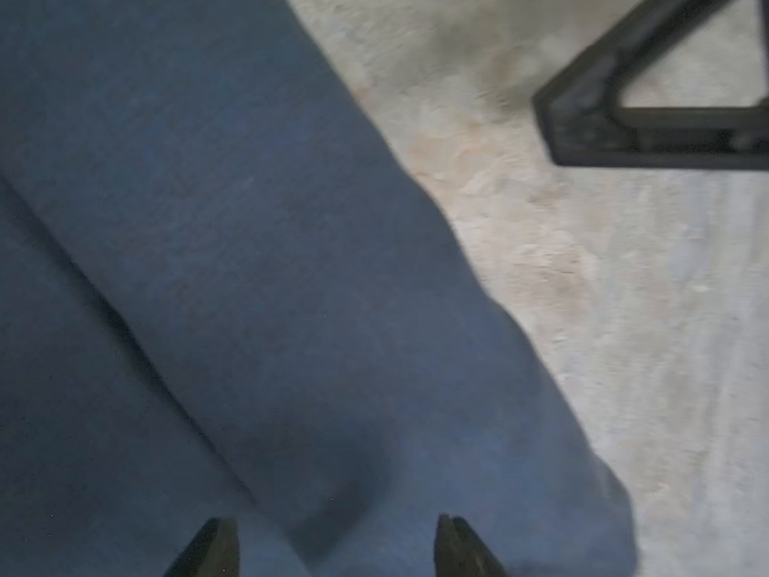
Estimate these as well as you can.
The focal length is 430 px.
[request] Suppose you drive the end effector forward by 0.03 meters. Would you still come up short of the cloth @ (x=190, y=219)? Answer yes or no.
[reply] yes
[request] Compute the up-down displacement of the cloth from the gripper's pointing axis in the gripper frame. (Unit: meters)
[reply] 0.048 up
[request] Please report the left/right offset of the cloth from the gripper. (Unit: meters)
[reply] 0.042 left
